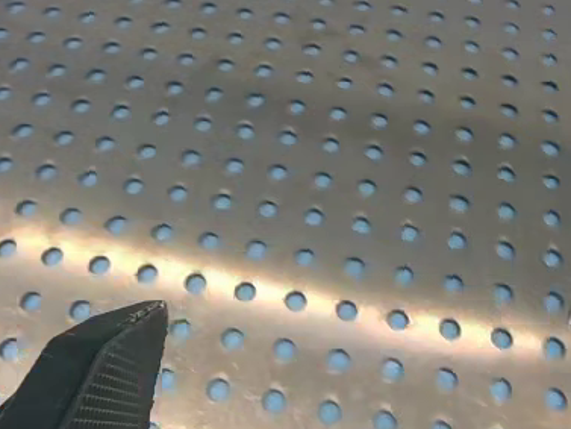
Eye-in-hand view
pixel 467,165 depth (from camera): 22.5 centimetres
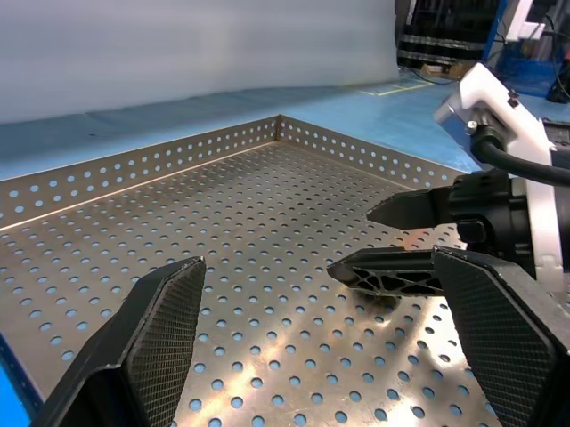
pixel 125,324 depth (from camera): 6.8 centimetres
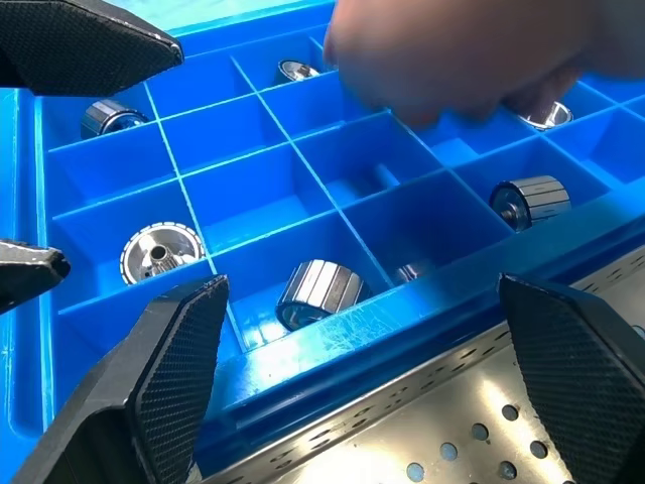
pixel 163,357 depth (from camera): 6.4 centimetres
